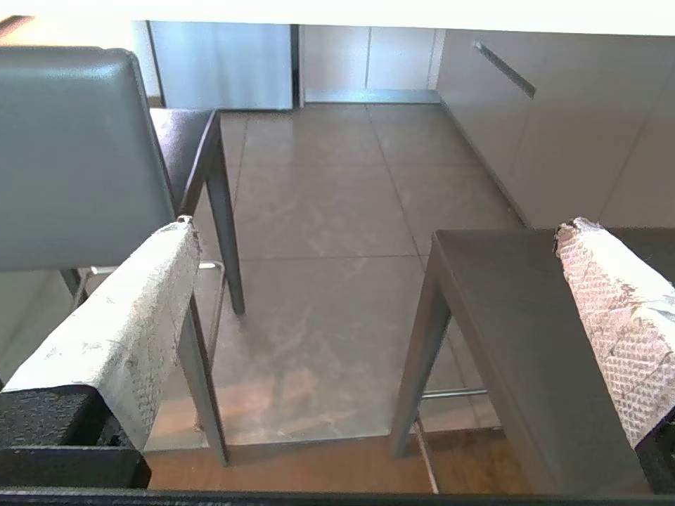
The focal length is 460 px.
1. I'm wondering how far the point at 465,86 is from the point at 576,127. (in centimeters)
85 centimetres
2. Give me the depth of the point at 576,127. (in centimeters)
120 centimetres
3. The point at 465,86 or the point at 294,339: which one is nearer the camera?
the point at 294,339
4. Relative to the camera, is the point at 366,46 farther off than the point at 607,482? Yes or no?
yes
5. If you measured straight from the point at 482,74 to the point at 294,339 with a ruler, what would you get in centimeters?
130 centimetres
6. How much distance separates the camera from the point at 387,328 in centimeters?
122 centimetres
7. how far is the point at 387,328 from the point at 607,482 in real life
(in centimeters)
87 centimetres
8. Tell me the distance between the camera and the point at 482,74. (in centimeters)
179 centimetres
